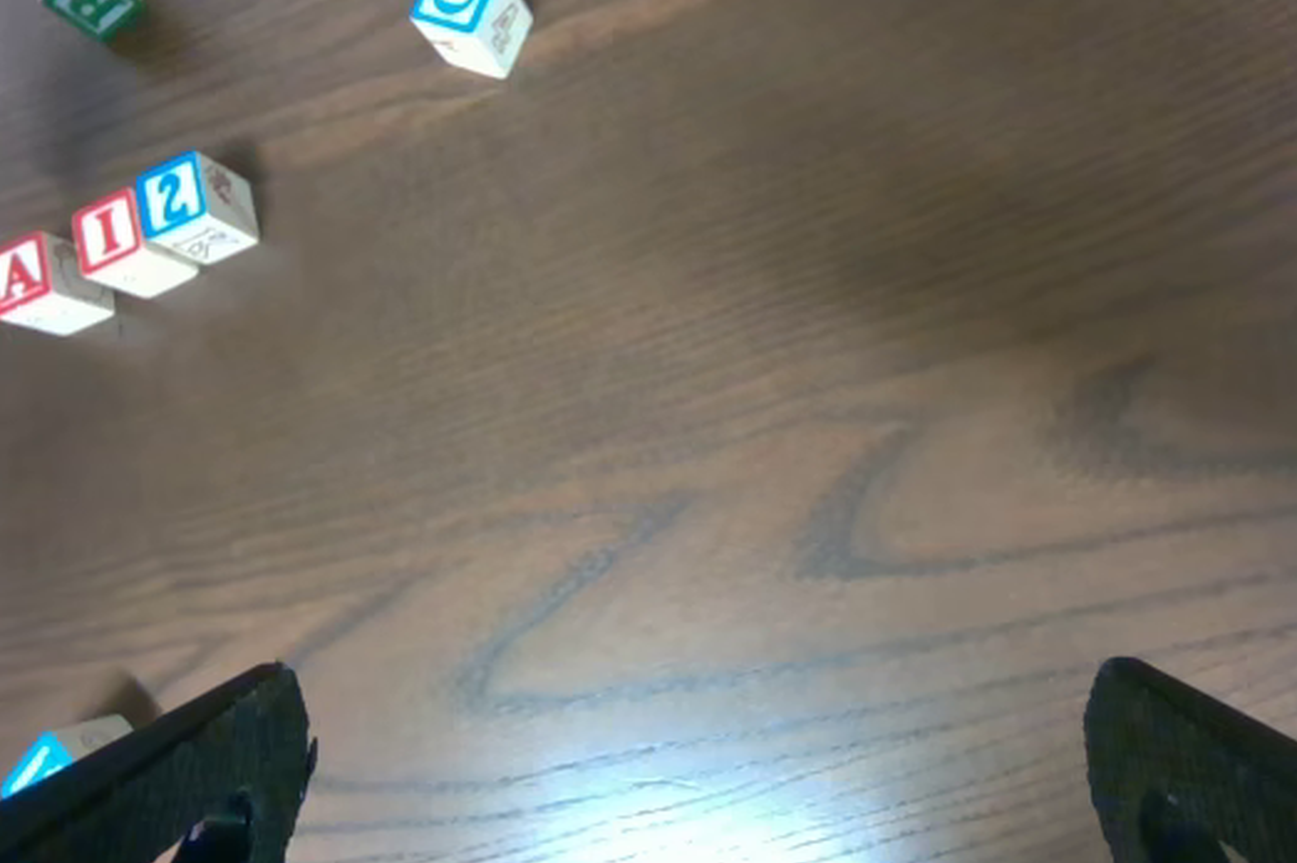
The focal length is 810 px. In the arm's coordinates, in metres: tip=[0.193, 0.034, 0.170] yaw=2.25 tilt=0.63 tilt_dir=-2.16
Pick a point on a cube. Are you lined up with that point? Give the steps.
Cube: at (199, 212)
Where the gripper would land if lowered straight down: (803, 623)
Error right in the picture ≈ -0.225 m
Error up in the picture ≈ 0.152 m
Picture right, in the arm's axes = (cos(yaw), sin(yaw)) = (cos(2.25), sin(2.25)) = (-0.628, 0.778)
Picture up, in the arm's axes = (-sin(yaw), cos(yaw)) = (-0.778, -0.628)
Move = error right × picture right + error up × picture up = -0.225 × (-0.628, 0.778) + 0.152 × (-0.778, -0.628) = (0.023, -0.271) m
New position = tip + move = (0.193, 0.034) + (0.023, -0.271) = (0.216, -0.237) m
Distance to move = √(0.023² + (-0.271)²) = 0.272 m
Lined up (within 0.02 m)? 0.272 ≥ 0.02, so no
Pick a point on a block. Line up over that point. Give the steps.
Block: at (43, 298)
Where the gripper would land if lowered straight down: (803, 623)
Error right in the picture ≈ -0.298 m
Error up in the picture ≈ 0.123 m
Picture right, in the arm's axes = (cos(yaw), sin(yaw)) = (cos(2.25), sin(2.25)) = (-0.628, 0.778)
Picture up, in the arm's axes = (-sin(yaw), cos(yaw)) = (-0.778, -0.628)
Move = error right × picture right + error up × picture up = -0.298 × (-0.628, 0.778) + 0.123 × (-0.778, -0.628) = (0.091, -0.309) m
New position = tip + move = (0.193, 0.034) + (0.091, -0.309) = (0.284, -0.275) m
Distance to move = √(0.091² + (-0.309)²) = 0.322 m
Lined up before moving (within 0.02 m)? 0.322 ≥ 0.02, so no
